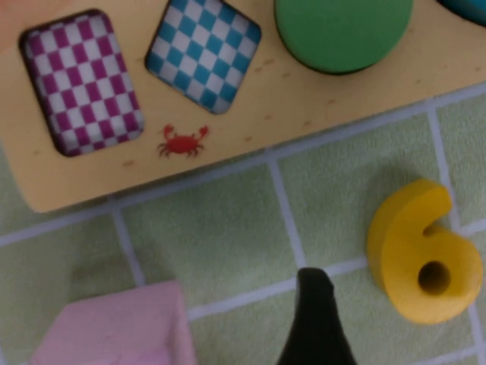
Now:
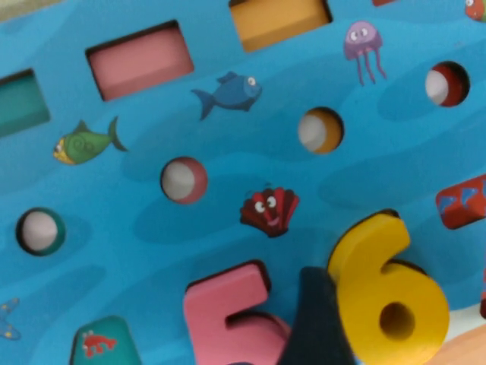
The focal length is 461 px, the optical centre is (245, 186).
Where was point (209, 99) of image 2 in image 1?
out of view
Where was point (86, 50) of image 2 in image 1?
out of view
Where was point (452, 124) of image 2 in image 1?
out of view
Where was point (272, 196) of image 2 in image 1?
out of view
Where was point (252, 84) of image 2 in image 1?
out of view
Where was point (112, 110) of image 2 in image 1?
out of view
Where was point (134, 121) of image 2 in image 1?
out of view
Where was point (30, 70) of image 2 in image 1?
out of view
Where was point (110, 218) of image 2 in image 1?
out of view
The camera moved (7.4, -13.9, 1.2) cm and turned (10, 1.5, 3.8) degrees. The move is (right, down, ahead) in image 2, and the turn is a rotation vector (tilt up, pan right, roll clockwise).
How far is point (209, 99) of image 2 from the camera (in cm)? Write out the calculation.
Match in image 1: out of view, so can't triangulate
Estimated depth ≈ 11.5 cm
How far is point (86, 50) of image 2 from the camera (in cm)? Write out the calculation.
Match in image 1: out of view, so can't triangulate
Estimated depth ≈ 11.3 cm
